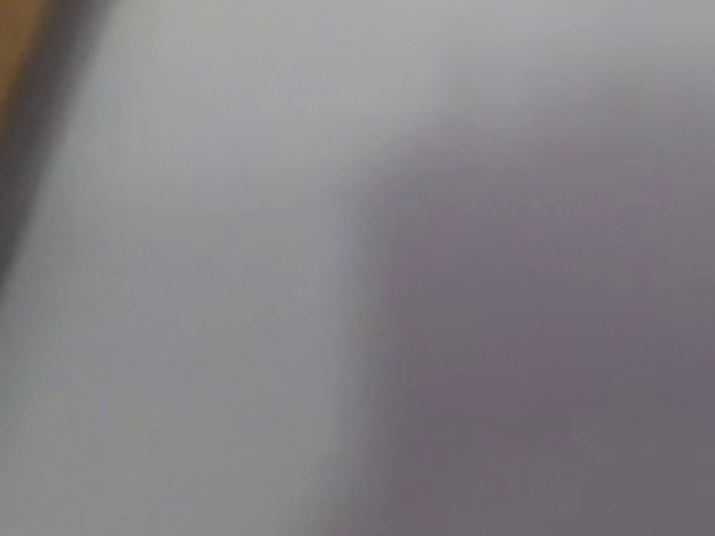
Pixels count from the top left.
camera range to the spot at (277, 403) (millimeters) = 99
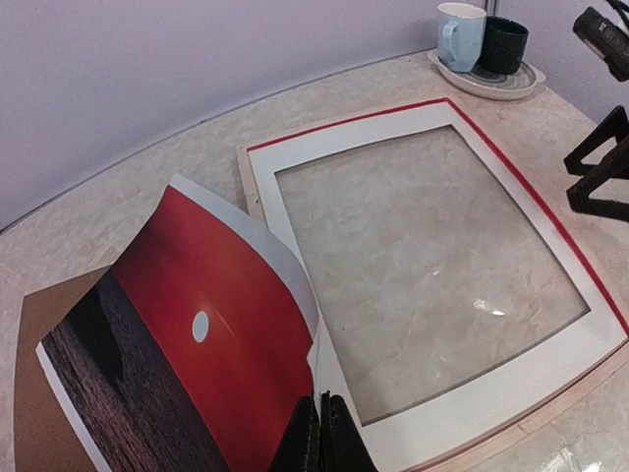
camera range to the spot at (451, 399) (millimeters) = 255
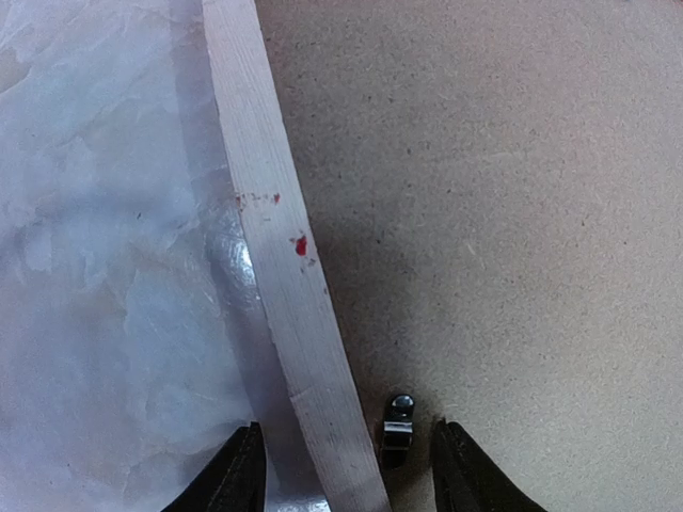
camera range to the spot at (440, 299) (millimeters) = 101
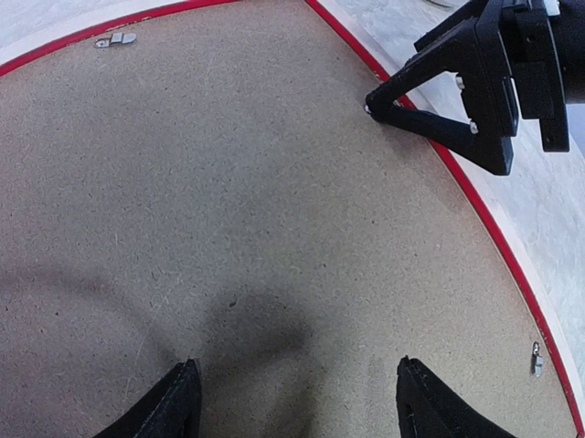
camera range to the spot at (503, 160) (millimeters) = 117
